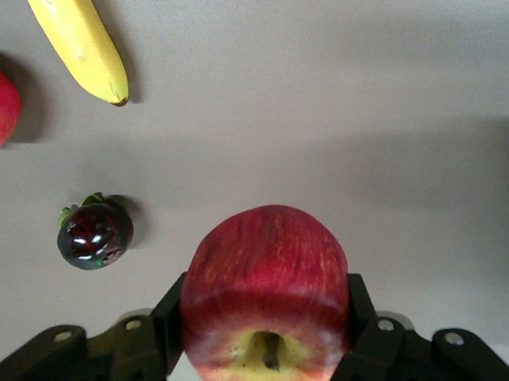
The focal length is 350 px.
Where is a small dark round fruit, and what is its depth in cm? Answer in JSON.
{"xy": [96, 232], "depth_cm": 30.2}
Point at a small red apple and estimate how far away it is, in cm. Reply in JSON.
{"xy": [9, 100], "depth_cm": 27.8}
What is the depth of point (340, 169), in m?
0.319
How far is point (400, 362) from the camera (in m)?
0.098
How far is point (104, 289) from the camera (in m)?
0.383
